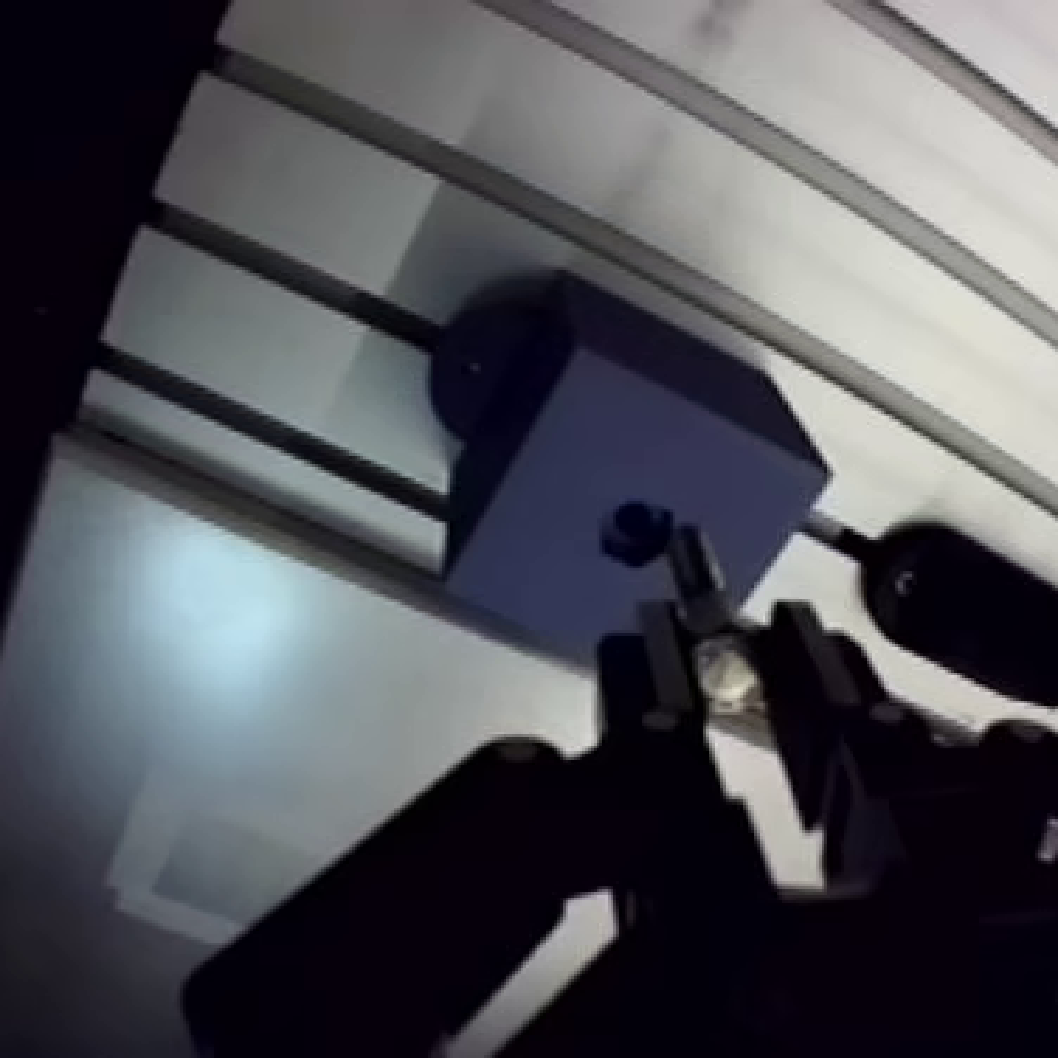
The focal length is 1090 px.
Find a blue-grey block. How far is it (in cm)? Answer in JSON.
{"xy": [623, 417], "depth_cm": 25.9}
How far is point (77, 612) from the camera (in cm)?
34.6
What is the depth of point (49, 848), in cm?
40.2
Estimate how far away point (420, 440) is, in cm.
33.6
